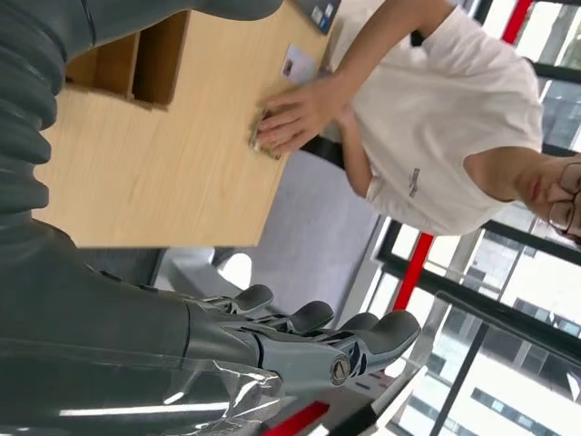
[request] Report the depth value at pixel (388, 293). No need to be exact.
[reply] Approximately 392 cm.
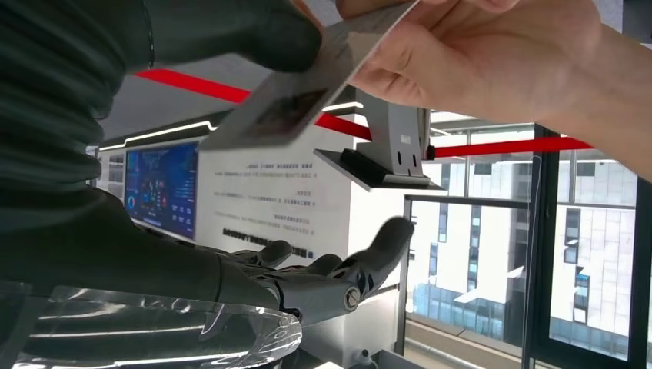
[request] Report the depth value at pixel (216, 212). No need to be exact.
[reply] Approximately 490 cm.
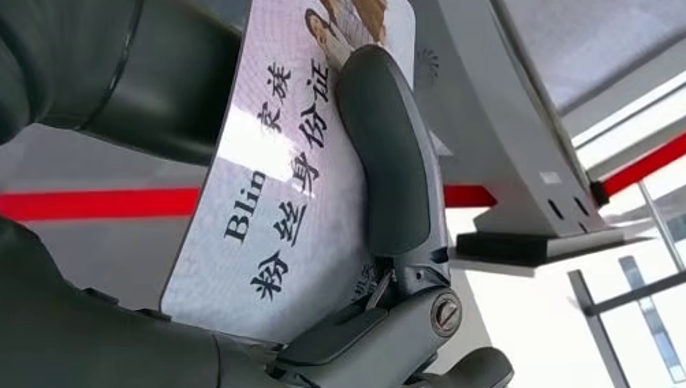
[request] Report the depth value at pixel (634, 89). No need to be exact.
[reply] Approximately 321 cm.
